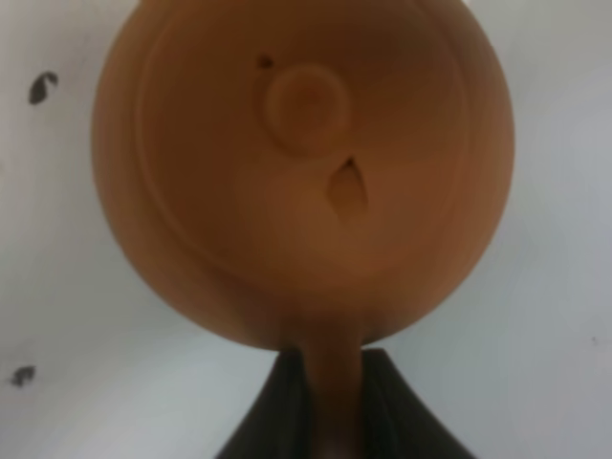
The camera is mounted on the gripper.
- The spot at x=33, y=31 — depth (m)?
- 0.145 m, roughly.
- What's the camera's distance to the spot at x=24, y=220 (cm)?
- 16.5 cm, roughly.
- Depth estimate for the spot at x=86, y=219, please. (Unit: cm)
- Its depth is about 17.7 cm.
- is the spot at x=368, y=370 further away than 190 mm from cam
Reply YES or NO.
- NO
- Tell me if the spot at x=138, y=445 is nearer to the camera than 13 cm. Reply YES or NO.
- NO
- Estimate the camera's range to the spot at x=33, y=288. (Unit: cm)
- The camera is 17.5 cm from the spot at x=33, y=288.
